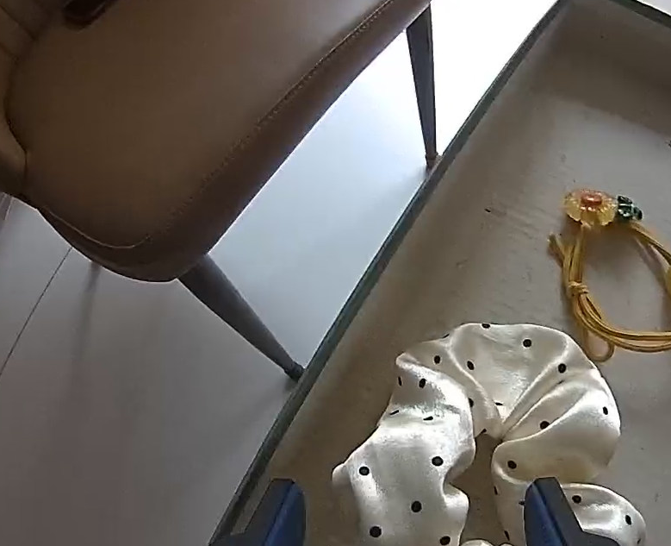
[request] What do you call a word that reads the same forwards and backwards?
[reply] A palindrome
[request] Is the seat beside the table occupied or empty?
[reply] The part of the seat in view is empty of any person.
[request] Estimate the camera's range to the spot at (315, 401).
[reply] About 135 mm
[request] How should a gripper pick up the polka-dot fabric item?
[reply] Pinch a fold of the soft fabric gently and lift it straight up without snagging it.
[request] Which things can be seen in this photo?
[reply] A brown chair, a polka-dot scrunchie, a yellow cord band with a flower charm, a tabletop, a pale floor and the gripper's tips.
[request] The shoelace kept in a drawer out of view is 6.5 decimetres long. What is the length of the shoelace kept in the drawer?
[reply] 6.5 decimetres
